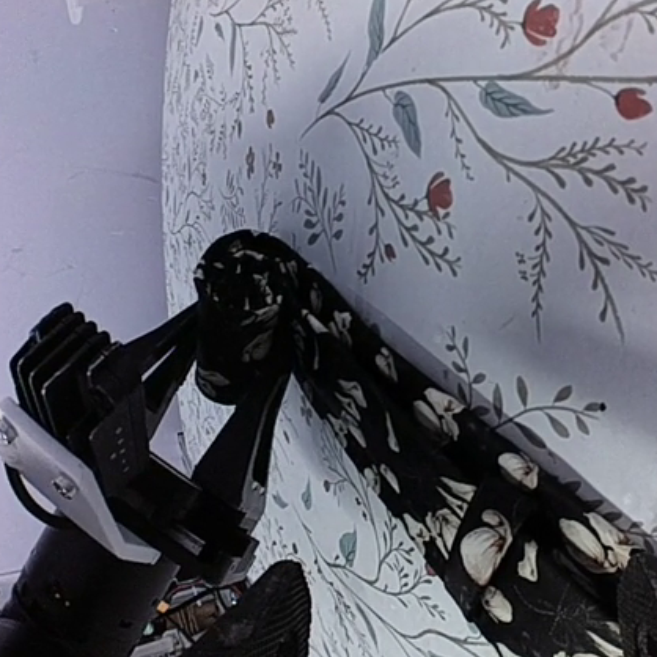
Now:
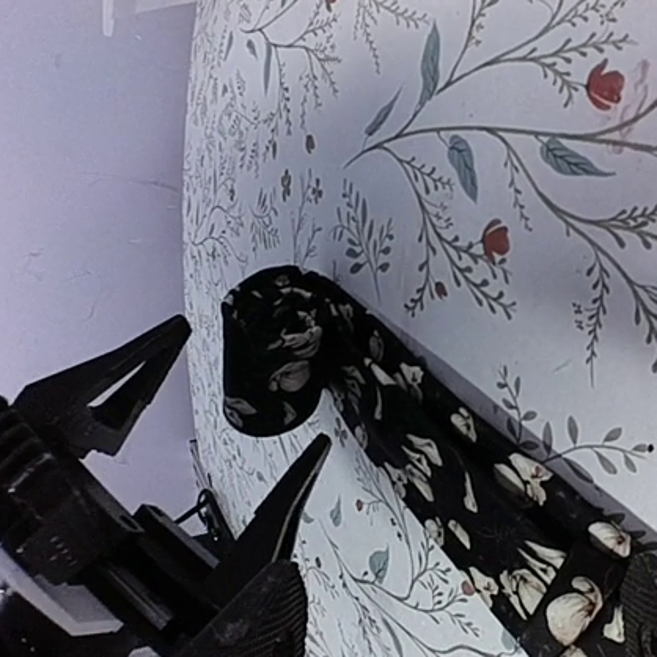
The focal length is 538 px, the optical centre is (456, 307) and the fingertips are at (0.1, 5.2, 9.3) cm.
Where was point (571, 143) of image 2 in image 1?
[508, 84]
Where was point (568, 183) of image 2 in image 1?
[507, 125]
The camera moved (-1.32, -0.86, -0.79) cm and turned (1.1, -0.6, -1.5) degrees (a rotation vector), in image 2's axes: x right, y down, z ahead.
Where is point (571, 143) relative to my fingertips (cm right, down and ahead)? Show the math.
In image 1: (508, 84)
Lens distortion: large, but it has little effect on this depth
Without the rotation = (508, 84) rotated by (-1.1, 0.6, 1.5) degrees = (519, 97)
Parallax in x = 519 − 571 = -52 px
Pixels from centre = 519 − 456 = 63 px
Depth = (focal length × move right − pixels from centre × move ahead) ÷ parallax = (538 × (-1.32) − 63 × (-0.79)) ÷ (-52) = (-710.16 − (-49.77)) ÷ (-52) = -660.39 ÷ (-52) = 12.7 cm
Right of the camera ≈ 2.8 cm
Down from the camera ≈ -4.1 cm
From the fingertips = (right, down, depth) − fingertips = (2.8, -4.1, 12.7) − (0.1, 5.2, 9.3) = (2.7, -9.3, 3.4) cm
Between the fingers? no
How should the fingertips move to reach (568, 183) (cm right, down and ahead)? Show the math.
In image 1: (507, 125)
Lens distortion: small
Without the rotation = (507, 125) rotated by (-1.1, 0.6, 1.5) degrees = (517, 138)
Parallax in x = 517 − 568 = -51 px
Pixels from centre = 517 − 456 = 61 px
Depth = (focal length × move right − pixels from centre × move ahead) ÷ parallax = (538 × (-1.32) − 61 × (-0.79)) ÷ (-51) = (-710.16 − (-48.19)) ÷ (-51) = -661.97 ÷ (-51) = 13.0 cm
Right of the camera = (x − centre x) × depth ÷ focal length = (568 − 456) × 13.0 ÷ 538 = 2.7 cm
Down from the camera = (y − centre y) × depth ÷ focal length = (183 − 307) × 13.0 ÷ 538 = -3.0 cm
From the fingertips = (right, down, depth) − fingertips = (2.7, -3.0, 13.0) − (0.1, 5.2, 9.3) = (2.6, -8.2, 3.7) cm
Between the fingers? no
